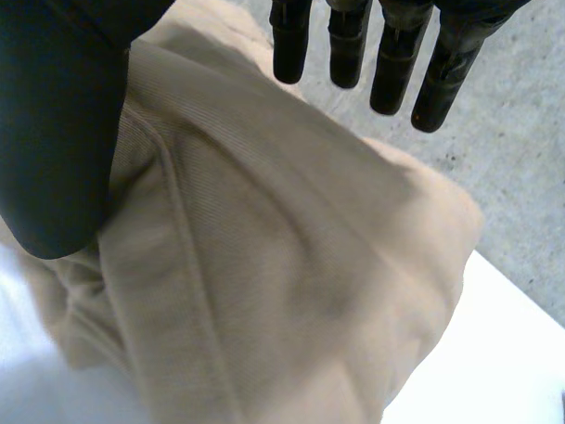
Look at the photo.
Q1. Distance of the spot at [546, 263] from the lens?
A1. ~48.1cm

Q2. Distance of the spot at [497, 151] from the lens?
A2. ~50.3cm

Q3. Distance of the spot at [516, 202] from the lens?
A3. ~49.5cm

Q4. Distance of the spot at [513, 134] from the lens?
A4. ~49.1cm

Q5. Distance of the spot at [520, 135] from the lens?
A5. ~48.7cm

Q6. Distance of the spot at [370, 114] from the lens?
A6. ~59.8cm

